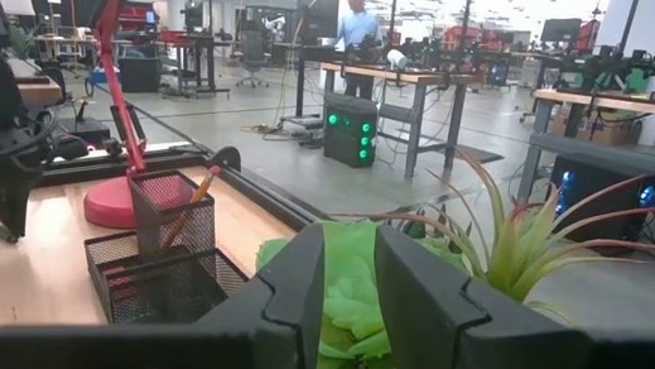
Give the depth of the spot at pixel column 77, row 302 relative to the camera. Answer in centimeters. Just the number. 37.9
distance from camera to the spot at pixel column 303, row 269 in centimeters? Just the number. 7.7
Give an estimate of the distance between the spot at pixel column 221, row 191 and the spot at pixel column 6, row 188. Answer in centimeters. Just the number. 33.1
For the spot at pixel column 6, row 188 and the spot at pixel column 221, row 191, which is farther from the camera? spot at pixel column 221, row 191
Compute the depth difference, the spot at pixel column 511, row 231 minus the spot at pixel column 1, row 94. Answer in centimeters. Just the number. -17.1
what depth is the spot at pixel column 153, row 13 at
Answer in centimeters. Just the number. 435.5
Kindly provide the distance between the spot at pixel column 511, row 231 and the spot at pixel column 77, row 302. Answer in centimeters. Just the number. 38.8
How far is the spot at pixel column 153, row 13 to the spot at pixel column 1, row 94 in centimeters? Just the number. 466.5
